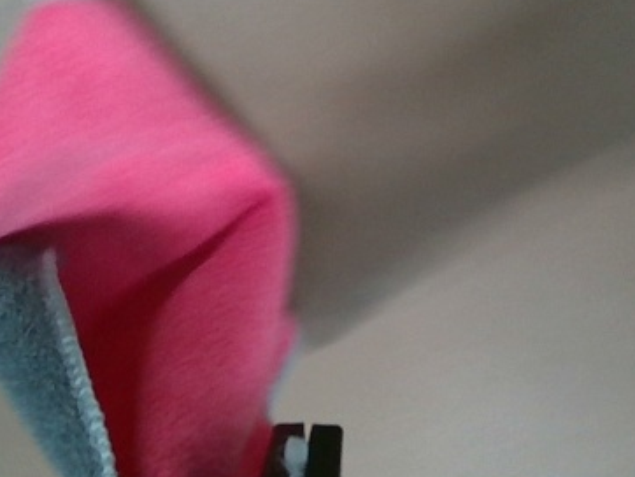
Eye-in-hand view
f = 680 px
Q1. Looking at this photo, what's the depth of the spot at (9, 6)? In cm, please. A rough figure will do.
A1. 21 centimeters

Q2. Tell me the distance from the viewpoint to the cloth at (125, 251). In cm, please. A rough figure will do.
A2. 22 centimeters

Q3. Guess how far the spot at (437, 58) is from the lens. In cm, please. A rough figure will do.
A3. 22 centimeters

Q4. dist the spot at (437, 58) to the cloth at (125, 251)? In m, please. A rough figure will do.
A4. 0.12 meters

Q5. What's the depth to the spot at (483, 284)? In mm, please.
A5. 269 millimeters

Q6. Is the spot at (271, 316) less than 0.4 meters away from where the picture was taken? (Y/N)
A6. Y

